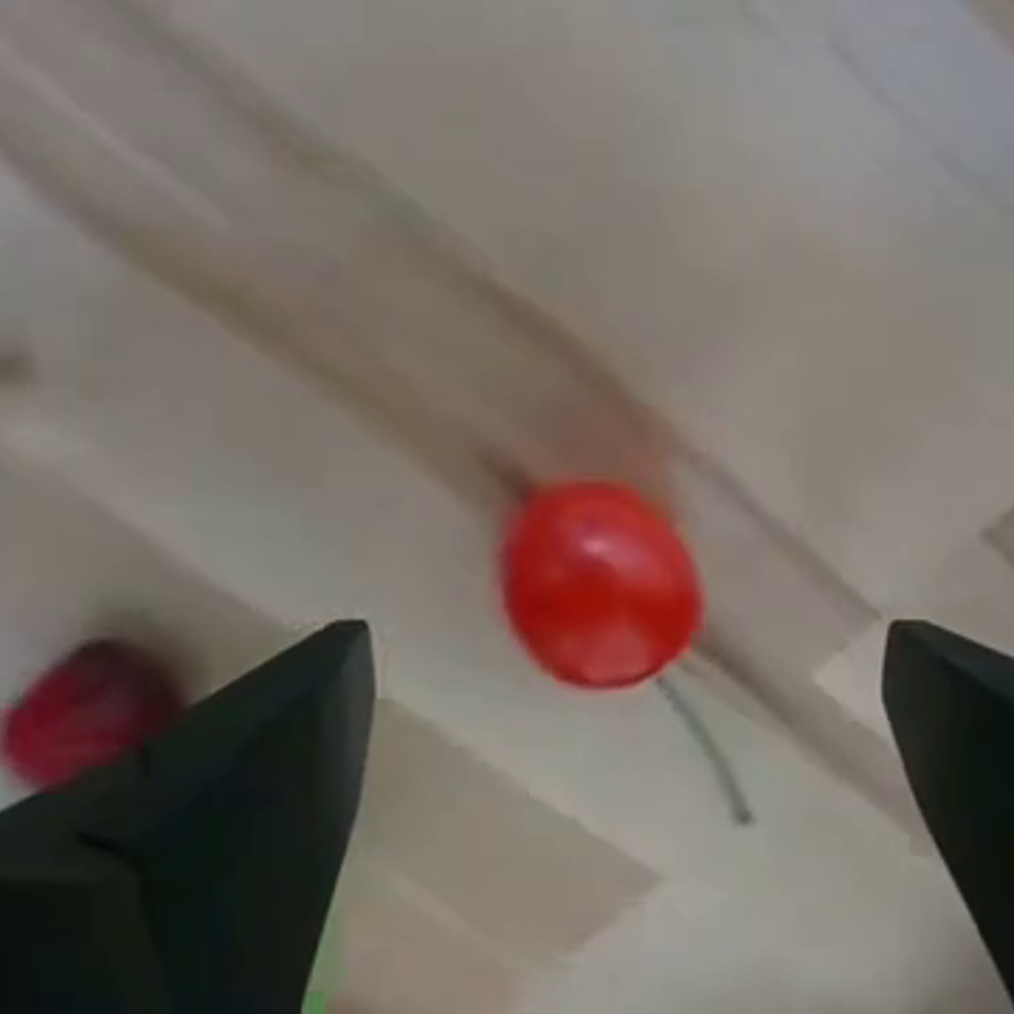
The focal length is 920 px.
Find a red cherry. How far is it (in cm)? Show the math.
Location: (601, 573)
Opposite edges: (601, 485), (601, 688)
Span in the image = 688 − 485 = 203 px
Real span ≈ 2.5 cm
Distance = focal length × real span ÷ span in the image = 920 × 2.5 ÷ 203 = 11.3 cm
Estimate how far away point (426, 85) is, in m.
0.10
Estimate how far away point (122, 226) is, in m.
0.11
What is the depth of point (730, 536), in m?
0.12
